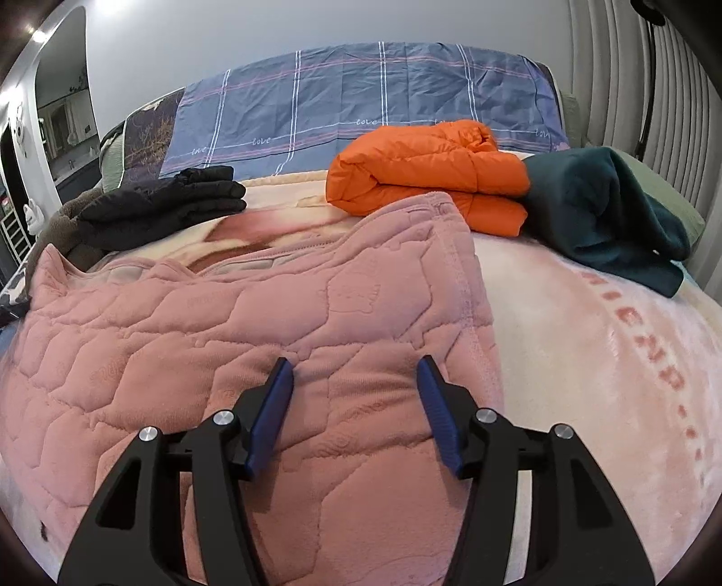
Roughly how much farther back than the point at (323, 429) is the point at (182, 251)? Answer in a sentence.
The depth gap between the point at (323, 429) and the farther point at (182, 251) is 18 cm.

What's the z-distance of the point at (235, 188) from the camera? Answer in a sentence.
The point at (235, 188) sits 49 cm from the camera.

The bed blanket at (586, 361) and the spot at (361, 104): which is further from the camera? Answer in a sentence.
Depth comparison of the bed blanket at (586, 361) and the spot at (361, 104): the farther is the spot at (361, 104).

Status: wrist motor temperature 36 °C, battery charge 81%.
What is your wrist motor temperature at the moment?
My wrist motor temperature is 36 °C.

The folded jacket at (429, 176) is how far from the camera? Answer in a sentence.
In this image, the depth of the folded jacket at (429, 176) is roughly 25 cm.

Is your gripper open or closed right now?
My gripper is open, with its two fingers spread apart.

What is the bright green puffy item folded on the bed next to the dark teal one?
It's orange, not green; it looks like a folded puffer jacket.

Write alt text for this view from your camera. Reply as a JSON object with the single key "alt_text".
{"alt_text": "A robot gripper in front of a pink quilted fabric item on a bed, with folded orange, black and dark teal items behind it."}

